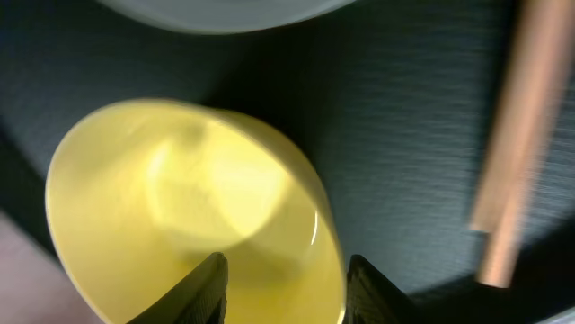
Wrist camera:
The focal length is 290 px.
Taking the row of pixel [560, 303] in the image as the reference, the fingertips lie above it.
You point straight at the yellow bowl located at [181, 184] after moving 5 centimetres to the left and 0 centimetres up.
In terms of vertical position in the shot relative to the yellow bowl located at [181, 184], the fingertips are further down.
